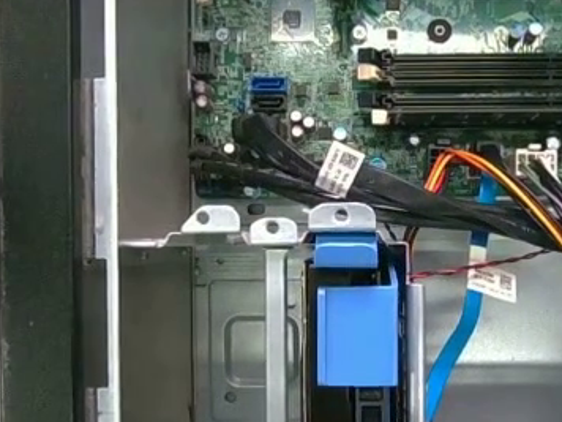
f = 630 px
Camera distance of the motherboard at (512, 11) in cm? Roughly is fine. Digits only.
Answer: 30
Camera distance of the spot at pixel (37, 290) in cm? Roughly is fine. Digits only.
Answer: 16
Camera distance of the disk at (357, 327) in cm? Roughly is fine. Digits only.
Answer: 16
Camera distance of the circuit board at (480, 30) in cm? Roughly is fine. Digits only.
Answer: 30
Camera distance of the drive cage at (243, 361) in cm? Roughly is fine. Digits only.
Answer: 32
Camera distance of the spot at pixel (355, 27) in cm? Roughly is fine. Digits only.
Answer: 31
